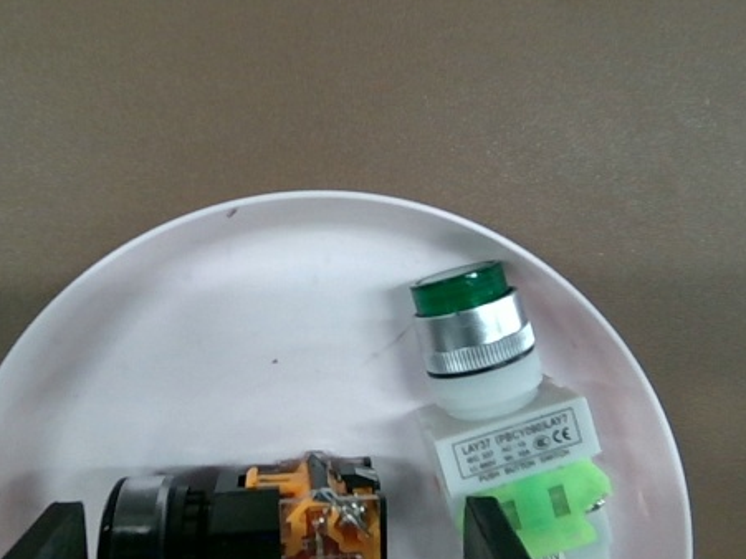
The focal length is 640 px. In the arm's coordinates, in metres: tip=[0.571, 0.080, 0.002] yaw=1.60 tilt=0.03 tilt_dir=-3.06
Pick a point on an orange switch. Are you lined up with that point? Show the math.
Orange switch: pixel (239, 546)
Where the gripper would land: (279, 514)
Offset right in the image ≈ -0.009 m
Offset up in the image ≈ 0.000 m
Image right, in the arm's axes = (cos(yaw), sin(yaw)) = (cos(1.60), sin(1.60)) = (-0.029, 1.000)
Image up, in the arm's axes = (-sin(yaw), cos(yaw)) = (-1.000, -0.029)
Move = offset right × image right + offset up × image up = -0.009 × (-0.029, 1.000) + 0.000 × (-1.000, -0.029) = (0.000, -0.009) m
Goal = tip + move = (0.571, 0.080) + (0.000, -0.009) = (0.571, 0.071) m
Length of the move = √(0.000² + (-0.009)²) = 0.009 m
Lined up (within 0.02 m)? 0.009 < 0.02, so yes
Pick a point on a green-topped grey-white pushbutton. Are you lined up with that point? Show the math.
Green-topped grey-white pushbutton: pixel (497, 399)
Where the gripper would land: (279, 514)
Offset right in the image ≈ 0.051 m
Offset up in the image ≈ 0.034 m
Image right, in the arm's axes = (cos(yaw), sin(yaw)) = (cos(1.60), sin(1.60)) = (-0.029, 1.000)
Image up, in the arm's axes = (-sin(yaw), cos(yaw)) = (-1.000, -0.029)
Move = offset right × image right + offset up × image up = 0.051 × (-0.029, 1.000) + 0.034 × (-1.000, -0.029) = (-0.035, 0.050) m
Goal = tip + move = (0.571, 0.080) + (-0.035, 0.050) = (0.536, 0.130) m
Length of the move = √((-0.035)² + 0.050²) = 0.061 m
Lined up (within 0.02 m)? 0.061 ≥ 0.02, so no
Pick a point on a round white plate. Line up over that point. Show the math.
Round white plate: pixel (283, 298)
Where the gripper would land: (279, 514)
Offset right in the image ≈ 0.001 m
Offset up in the image ≈ 0.055 m
Image right, in the arm's axes = (cos(yaw), sin(yaw)) = (cos(1.60), sin(1.60)) = (-0.029, 1.000)
Image up, in the arm's axes = (-sin(yaw), cos(yaw)) = (-1.000, -0.029)
Move = offset right × image right + offset up × image up = 0.001 × (-0.029, 1.000) + 0.055 × (-1.000, -0.029) = (-0.055, -0.001) m
Goal = tip + move = (0.571, 0.080) + (-0.055, -0.001) = (0.516, 0.079) m
Length of the move = √((-0.055)² + (-0.001)²) = 0.055 m
Lined up to begin with (within 0.02 m)? 0.055 ≥ 0.02, so no
